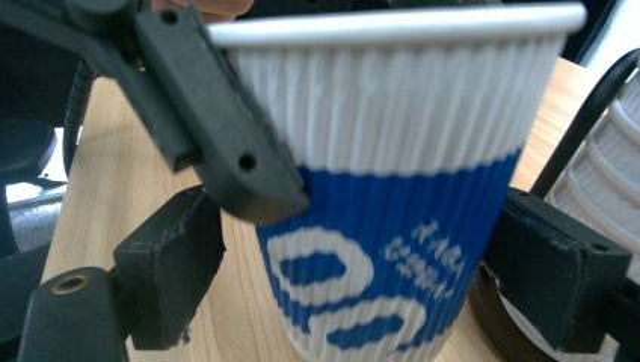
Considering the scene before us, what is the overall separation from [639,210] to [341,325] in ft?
0.352

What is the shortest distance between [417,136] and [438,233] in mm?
21

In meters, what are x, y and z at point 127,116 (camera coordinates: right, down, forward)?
(-0.186, -0.062, 0.317)

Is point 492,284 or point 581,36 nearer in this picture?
point 492,284

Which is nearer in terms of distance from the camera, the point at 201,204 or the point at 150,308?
the point at 150,308

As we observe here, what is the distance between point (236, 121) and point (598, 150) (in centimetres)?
13.3

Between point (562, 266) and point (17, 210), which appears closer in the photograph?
point (562, 266)

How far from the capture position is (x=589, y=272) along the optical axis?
7.0 cm

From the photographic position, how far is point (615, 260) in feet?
0.230

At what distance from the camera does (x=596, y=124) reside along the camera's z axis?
0.120m

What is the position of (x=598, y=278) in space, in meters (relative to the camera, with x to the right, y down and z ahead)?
(0.061, 0.021, 0.071)

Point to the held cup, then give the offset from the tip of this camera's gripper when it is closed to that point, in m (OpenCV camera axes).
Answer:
(393, 187), offset (0.004, -0.005, -0.057)

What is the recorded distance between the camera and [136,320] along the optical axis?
0.229ft

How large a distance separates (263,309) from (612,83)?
0.589ft

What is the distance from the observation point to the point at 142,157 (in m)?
0.272

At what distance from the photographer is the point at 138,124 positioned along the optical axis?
1.012ft

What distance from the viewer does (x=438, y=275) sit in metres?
0.068

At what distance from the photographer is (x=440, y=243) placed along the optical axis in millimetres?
64
